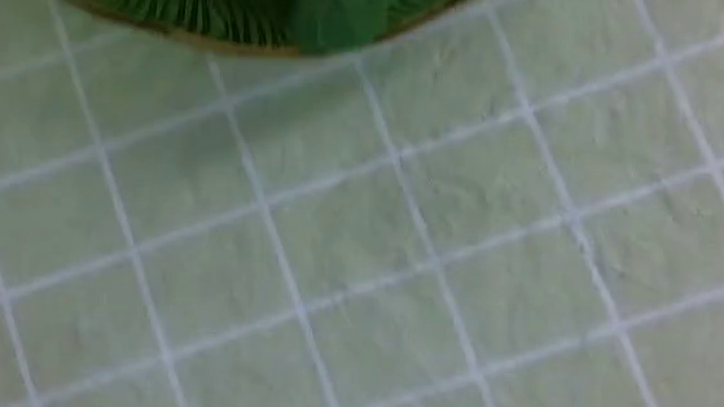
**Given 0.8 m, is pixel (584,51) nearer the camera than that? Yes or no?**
yes

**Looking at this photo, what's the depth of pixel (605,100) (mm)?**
406 mm

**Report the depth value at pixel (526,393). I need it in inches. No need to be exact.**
15 in

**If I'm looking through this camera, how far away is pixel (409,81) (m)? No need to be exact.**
0.41 m

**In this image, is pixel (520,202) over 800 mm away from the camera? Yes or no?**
no

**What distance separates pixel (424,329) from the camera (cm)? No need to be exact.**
39 cm

